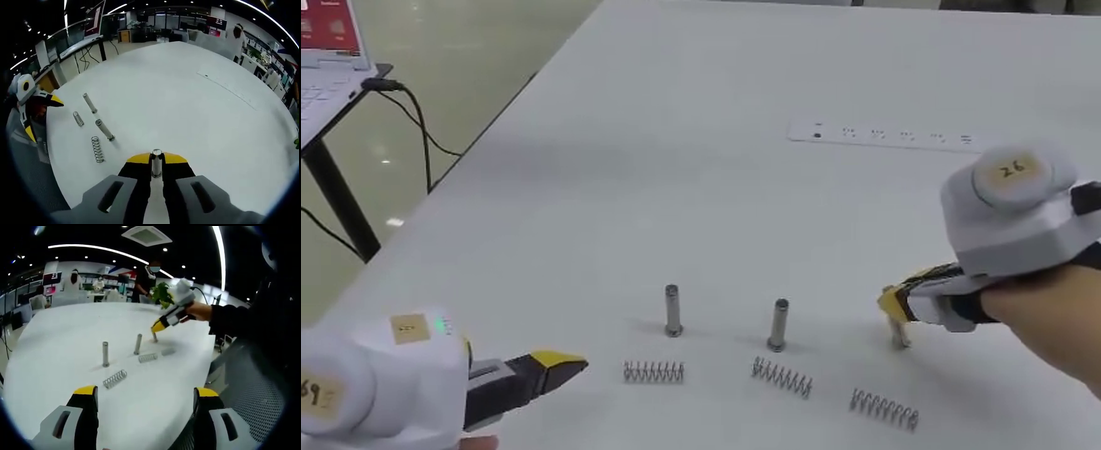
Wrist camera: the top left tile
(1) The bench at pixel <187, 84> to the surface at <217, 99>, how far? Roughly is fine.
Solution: 11 cm
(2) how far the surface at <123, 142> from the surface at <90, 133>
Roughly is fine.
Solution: 8 cm
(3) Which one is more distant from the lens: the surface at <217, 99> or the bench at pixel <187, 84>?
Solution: The bench at pixel <187, 84>
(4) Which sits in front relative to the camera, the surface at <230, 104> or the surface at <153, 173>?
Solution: The surface at <153, 173>
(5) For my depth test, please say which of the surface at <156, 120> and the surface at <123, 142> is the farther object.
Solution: The surface at <156, 120>
